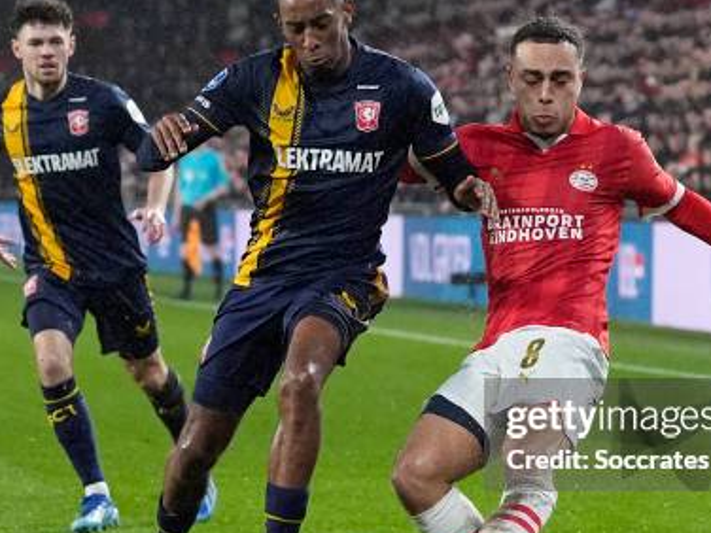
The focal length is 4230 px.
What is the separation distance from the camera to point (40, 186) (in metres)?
17.0

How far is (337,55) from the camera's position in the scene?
39.7ft

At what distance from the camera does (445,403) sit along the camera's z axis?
11769 mm

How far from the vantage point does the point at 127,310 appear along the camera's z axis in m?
17.1

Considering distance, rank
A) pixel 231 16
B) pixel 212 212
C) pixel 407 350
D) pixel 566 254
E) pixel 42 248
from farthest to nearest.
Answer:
pixel 231 16 > pixel 212 212 > pixel 407 350 > pixel 42 248 > pixel 566 254

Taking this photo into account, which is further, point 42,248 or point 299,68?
point 42,248

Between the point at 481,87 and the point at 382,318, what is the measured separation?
20.5 meters

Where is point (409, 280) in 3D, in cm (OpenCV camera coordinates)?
(60, 16, 4725)

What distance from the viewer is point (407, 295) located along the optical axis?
154ft

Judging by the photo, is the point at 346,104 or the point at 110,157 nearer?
the point at 346,104

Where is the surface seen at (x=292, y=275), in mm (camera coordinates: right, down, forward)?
(-184, 25, 12306)

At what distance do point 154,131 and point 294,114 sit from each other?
1.41 feet

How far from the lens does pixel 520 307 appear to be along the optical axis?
39.5ft

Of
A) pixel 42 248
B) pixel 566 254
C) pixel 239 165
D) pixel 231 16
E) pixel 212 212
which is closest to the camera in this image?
pixel 566 254

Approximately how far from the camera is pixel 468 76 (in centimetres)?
6271

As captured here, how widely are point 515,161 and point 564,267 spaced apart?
1.48 ft

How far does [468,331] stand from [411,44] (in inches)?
1253

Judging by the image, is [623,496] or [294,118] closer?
[294,118]

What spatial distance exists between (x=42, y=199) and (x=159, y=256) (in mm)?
41254

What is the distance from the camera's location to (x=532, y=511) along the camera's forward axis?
11.9 m

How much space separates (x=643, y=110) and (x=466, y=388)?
124 ft

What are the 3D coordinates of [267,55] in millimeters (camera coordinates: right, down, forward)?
(-258, -618, 12414)

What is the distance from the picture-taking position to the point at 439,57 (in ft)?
217
